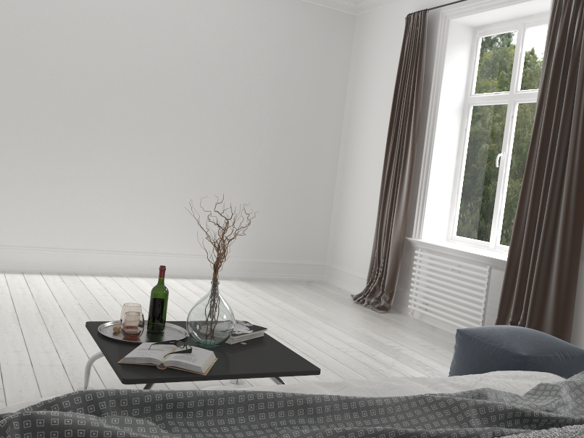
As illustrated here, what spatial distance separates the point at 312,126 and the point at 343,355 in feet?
10.6

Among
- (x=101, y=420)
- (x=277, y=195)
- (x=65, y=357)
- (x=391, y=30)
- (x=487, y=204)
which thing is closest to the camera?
(x=101, y=420)

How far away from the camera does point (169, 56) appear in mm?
6012

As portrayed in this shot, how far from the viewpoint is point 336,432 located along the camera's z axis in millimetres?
1367

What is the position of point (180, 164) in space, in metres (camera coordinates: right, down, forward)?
(-1.07, -0.52, 6.18)

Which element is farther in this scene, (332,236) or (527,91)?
(332,236)

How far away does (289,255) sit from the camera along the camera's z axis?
681cm

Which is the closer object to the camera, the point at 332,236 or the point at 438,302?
the point at 438,302

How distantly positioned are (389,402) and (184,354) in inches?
48.6

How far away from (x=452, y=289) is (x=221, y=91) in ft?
9.55

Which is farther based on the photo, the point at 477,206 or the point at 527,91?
the point at 477,206

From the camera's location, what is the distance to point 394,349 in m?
4.42

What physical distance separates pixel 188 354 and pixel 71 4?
413 centimetres

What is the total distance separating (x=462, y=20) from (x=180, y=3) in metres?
2.59

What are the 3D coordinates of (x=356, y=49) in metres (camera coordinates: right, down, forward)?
(0.69, -1.80, 6.78)

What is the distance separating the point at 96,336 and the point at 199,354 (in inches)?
20.2

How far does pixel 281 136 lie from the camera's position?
21.7 ft

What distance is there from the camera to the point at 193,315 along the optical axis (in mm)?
2778

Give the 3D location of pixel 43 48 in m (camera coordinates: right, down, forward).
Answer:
(-2.11, -1.45, 5.53)

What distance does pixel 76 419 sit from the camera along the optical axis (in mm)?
1168

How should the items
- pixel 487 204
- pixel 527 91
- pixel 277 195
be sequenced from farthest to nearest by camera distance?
pixel 277 195
pixel 487 204
pixel 527 91

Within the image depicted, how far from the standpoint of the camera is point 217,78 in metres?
6.24

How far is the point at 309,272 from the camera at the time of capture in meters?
6.94
